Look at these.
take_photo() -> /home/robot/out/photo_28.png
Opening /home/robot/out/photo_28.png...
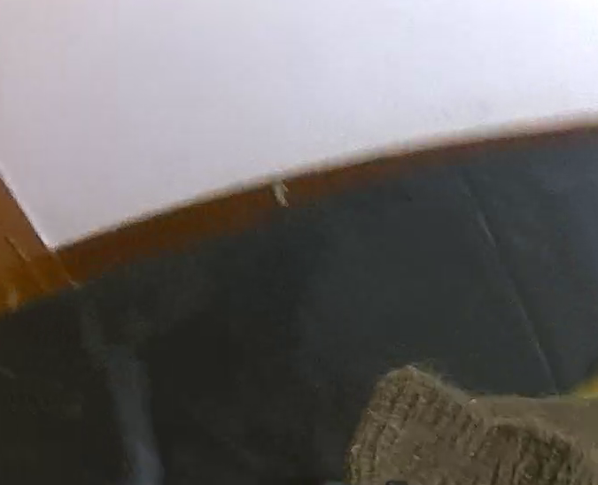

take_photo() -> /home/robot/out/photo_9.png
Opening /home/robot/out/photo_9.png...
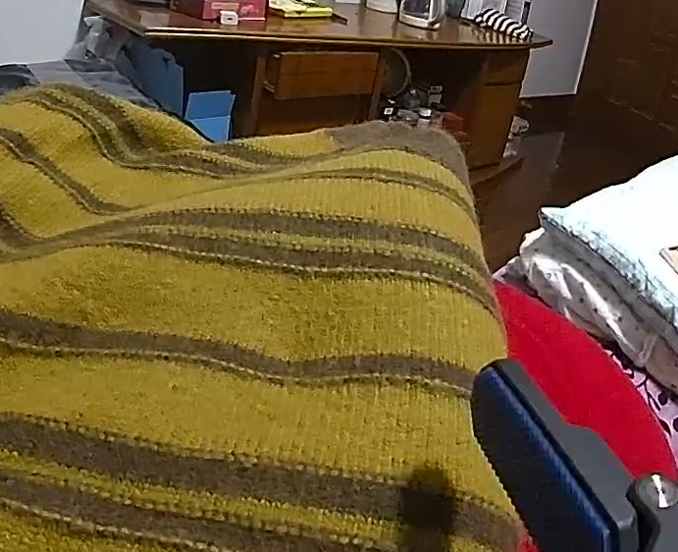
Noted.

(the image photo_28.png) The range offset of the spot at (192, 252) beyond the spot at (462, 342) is 0.09 m.
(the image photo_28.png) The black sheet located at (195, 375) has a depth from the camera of 0.24 m.
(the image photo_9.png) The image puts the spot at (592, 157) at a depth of 3.07 m.
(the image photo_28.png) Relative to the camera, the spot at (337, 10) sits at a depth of 1.27 m.
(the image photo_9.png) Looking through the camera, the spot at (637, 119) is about 3.25 m away.
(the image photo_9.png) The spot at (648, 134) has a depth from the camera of 3.20 m.
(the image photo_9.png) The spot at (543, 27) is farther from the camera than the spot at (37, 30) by 1.53 m.
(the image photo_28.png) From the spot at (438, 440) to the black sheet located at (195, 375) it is 0.13 m.
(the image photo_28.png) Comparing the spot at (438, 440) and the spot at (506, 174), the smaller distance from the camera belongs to the spot at (438, 440).
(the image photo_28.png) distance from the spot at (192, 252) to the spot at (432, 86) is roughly 1.24 m
